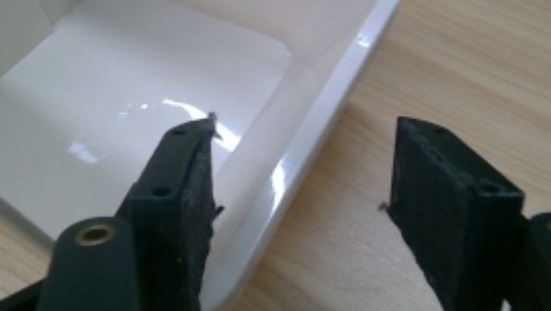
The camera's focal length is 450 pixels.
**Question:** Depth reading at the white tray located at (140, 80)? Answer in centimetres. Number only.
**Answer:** 19.7

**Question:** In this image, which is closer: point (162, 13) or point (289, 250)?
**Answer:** point (289, 250)

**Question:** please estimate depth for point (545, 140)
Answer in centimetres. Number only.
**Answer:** 18.0

